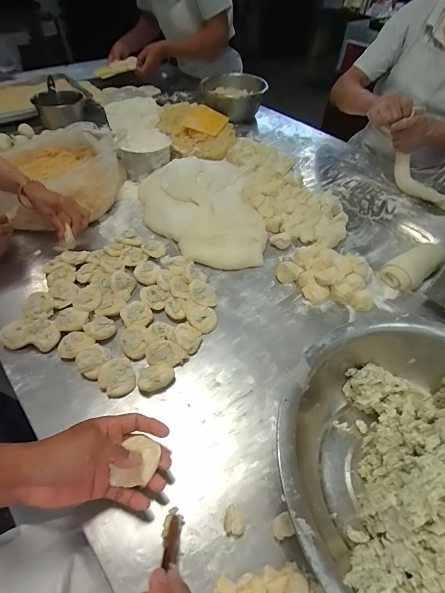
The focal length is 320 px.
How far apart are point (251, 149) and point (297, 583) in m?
1.04

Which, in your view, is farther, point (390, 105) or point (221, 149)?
point (221, 149)

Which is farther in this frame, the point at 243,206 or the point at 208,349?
the point at 243,206

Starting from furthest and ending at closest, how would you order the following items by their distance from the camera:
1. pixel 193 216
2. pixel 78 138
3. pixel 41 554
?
pixel 78 138 → pixel 193 216 → pixel 41 554

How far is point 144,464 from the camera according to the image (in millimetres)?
390

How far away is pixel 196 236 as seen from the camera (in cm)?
71.7

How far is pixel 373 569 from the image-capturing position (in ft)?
1.12

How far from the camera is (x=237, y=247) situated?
0.71m

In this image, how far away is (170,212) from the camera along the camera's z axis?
2.480ft

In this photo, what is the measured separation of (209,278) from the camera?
0.68 metres

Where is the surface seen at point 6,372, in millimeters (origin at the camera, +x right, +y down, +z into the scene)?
(-348, 123, 519)

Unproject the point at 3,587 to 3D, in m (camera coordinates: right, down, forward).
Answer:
(-0.253, 0.336, 0.372)

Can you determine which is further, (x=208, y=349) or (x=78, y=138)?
(x=78, y=138)

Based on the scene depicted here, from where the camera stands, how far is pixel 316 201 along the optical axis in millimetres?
836

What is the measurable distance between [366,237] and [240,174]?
38.4cm

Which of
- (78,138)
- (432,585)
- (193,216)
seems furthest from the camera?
(78,138)

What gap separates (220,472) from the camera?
1.457 ft

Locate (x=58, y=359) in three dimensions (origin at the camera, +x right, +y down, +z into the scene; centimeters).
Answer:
(-27.4, 10.5, 53.8)

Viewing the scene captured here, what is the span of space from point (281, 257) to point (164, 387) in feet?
1.28

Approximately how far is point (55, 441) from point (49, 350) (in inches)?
9.01

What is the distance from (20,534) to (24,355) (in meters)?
0.25

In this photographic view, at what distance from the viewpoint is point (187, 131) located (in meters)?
1.07

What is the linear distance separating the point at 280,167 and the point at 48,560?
1013 mm
